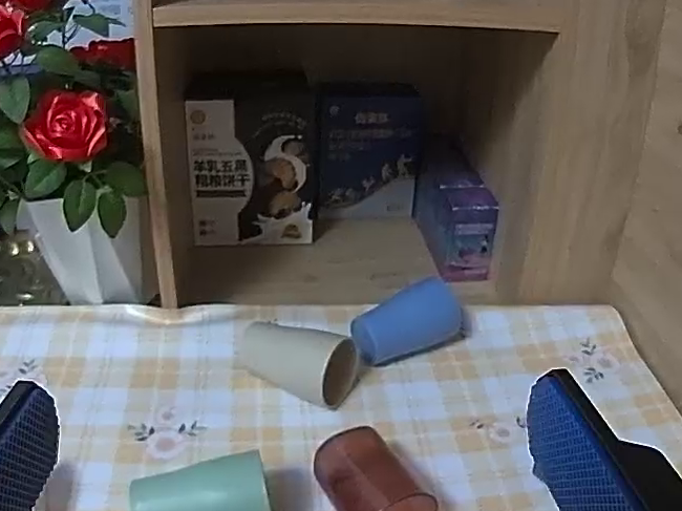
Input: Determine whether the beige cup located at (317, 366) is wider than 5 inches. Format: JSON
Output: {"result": false}
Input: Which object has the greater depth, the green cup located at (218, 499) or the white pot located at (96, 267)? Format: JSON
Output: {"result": "white pot"}
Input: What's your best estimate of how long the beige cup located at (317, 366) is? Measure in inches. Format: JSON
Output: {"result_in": 4.8}
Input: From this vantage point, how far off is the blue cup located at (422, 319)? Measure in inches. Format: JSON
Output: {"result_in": 26.1}
